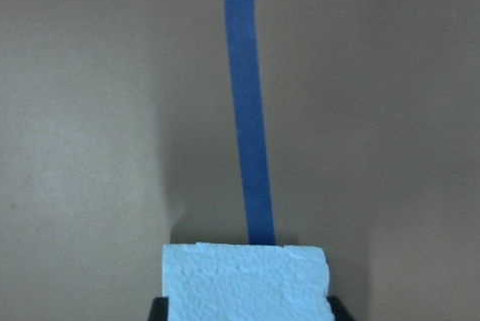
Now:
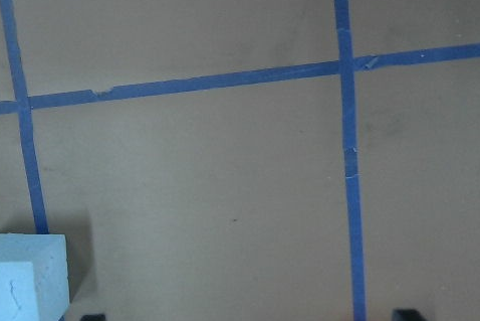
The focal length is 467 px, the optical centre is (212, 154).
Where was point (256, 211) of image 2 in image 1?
out of view
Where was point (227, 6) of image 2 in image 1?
out of view
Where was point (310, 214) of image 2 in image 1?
out of view
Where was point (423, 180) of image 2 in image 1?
out of view
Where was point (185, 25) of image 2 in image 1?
out of view
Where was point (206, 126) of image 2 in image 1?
out of view
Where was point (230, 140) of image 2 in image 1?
out of view
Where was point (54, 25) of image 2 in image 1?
out of view
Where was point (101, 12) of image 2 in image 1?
out of view
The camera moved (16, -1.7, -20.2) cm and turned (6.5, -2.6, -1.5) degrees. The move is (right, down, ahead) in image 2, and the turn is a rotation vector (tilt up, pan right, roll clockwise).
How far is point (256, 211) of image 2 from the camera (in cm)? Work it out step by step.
In image 1: out of view, so can't triangulate
Depth by eye ≈ 36.5 cm
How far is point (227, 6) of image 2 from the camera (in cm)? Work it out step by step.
In image 1: out of view, so can't triangulate
Depth by eye ≈ 33.9 cm
